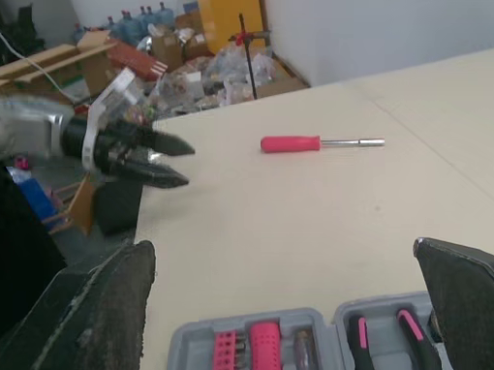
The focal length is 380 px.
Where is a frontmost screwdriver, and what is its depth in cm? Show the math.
Position in the image: (272, 144)
Edge pixels: (260, 145), (383, 140)
Size in pixels = sqrt((383 - 260)^2 + (145 - 140)^2) = 123 px
True size ≈ 17.3 cm
Depth = focal length * true size / size in pixels = 380 * 17.3 / 123 = 53.4 cm
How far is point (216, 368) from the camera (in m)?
0.275
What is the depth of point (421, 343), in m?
0.265
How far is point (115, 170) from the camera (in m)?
0.415
